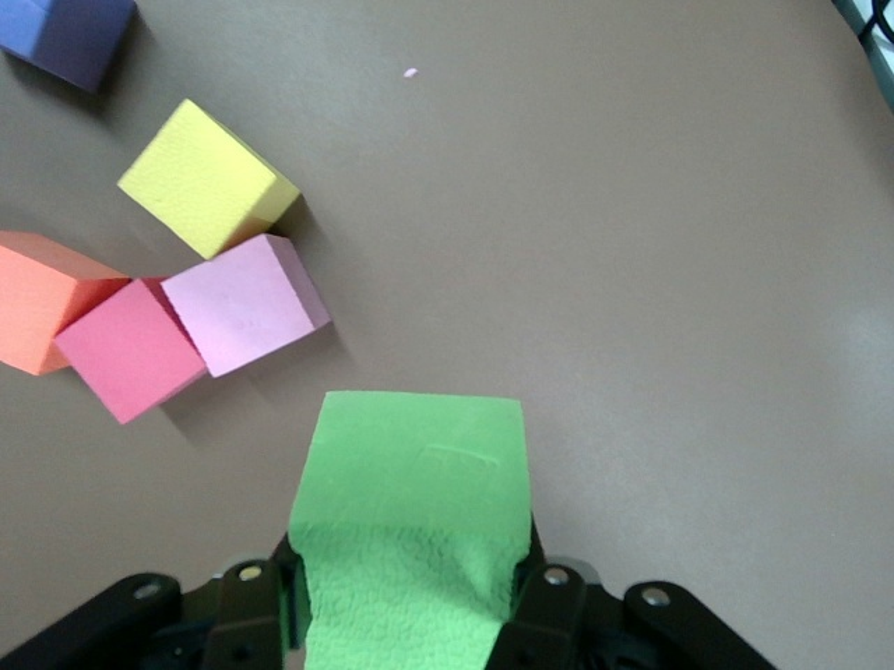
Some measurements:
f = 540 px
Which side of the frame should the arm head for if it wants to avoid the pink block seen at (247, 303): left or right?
right
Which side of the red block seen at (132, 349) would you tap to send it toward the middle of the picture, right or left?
left
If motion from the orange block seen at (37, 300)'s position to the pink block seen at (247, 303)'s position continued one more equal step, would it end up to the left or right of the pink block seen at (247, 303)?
right
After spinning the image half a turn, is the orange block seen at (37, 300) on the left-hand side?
no
